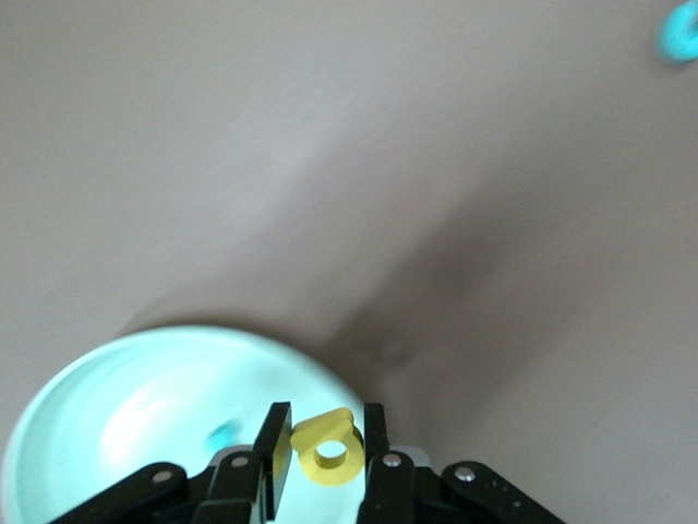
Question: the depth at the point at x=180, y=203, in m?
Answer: 0.21 m.

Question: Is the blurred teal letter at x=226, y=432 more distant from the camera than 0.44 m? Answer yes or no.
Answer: No.

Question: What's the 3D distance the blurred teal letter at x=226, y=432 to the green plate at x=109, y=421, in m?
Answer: 0.06 m.

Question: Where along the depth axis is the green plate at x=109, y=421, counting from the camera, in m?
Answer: 0.23 m.

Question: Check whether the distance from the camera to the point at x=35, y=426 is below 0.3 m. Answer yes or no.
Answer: Yes.

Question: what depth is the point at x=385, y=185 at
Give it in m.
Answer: 0.21 m.

